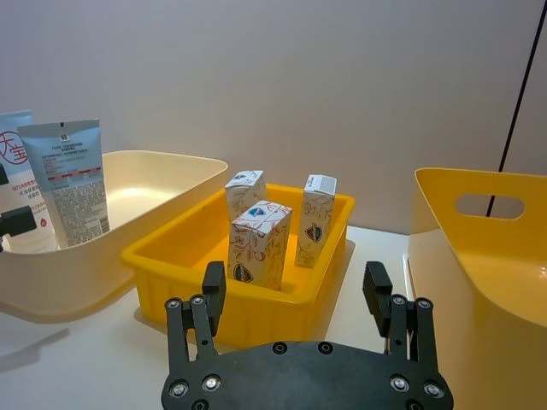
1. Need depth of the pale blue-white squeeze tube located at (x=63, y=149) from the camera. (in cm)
That's 33.5 cm.
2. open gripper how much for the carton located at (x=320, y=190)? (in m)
Looks like 0.032 m.
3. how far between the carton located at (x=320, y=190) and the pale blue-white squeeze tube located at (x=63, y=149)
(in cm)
~26.8 cm
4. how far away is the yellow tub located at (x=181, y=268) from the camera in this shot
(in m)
Estimated at 0.278 m.
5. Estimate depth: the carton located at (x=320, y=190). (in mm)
Somewhere near 373 mm.
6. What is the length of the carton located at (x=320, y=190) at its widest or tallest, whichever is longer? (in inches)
That's around 4.4 in.
